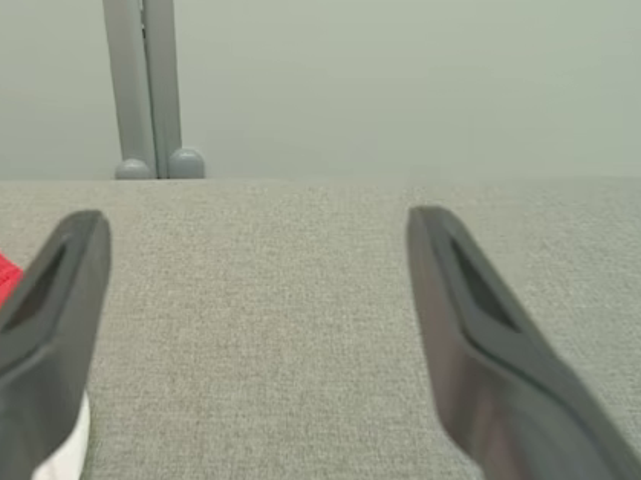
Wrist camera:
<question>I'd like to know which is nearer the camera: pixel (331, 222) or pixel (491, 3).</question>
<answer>pixel (331, 222)</answer>
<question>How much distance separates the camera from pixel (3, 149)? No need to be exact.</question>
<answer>about 763 millimetres</answer>
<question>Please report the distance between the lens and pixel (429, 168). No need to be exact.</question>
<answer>about 841 millimetres</answer>
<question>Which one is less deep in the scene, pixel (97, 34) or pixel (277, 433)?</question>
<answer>pixel (277, 433)</answer>
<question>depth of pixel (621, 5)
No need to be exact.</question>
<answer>about 770 millimetres</answer>
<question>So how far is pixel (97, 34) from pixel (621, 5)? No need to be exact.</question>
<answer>about 527 millimetres</answer>
